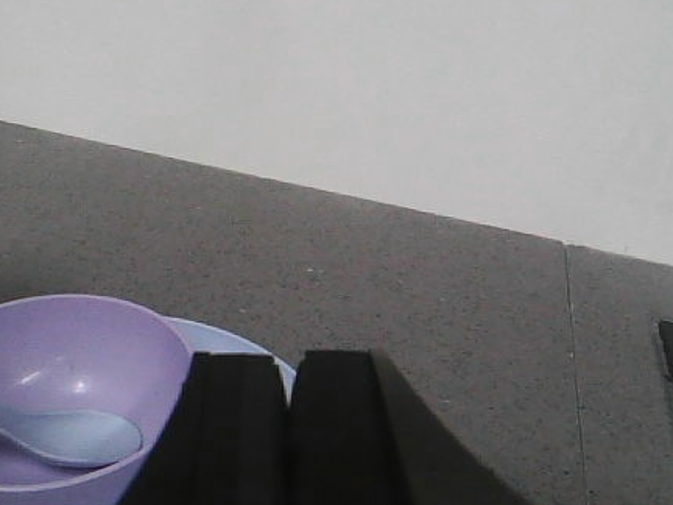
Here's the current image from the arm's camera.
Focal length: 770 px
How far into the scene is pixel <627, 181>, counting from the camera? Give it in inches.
Approximately 25.0 inches.
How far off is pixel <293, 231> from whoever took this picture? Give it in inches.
It's about 24.4 inches away.
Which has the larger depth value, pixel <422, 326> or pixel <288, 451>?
pixel <422, 326>
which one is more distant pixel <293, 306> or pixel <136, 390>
Pixel <293, 306> lies farther out.
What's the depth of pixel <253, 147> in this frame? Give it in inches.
Approximately 27.4 inches.
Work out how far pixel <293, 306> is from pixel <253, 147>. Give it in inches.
Estimated: 8.6 inches.
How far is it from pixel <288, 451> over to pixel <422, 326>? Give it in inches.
Roughly 17.4 inches in a straight line.
